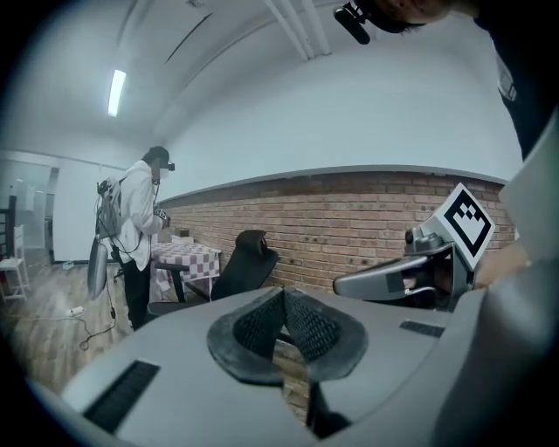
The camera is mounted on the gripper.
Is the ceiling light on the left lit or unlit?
It is lit.
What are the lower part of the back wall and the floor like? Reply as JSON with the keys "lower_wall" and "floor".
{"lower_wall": "brick", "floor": "wood-look planks"}
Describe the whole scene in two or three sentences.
A fisheye view from a gripper shows a room with a wood-look floor, a brick lower wall and a plain pale wall above it. On the left, a person in a white top with a backpack and head-mounted gear stands by a table with a checked cloth, near a black chair. On the right, another person leans in close to the camera, near a second gripper-like device with a black-and-white square marker.
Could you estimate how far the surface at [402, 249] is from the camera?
approx. 65.1cm
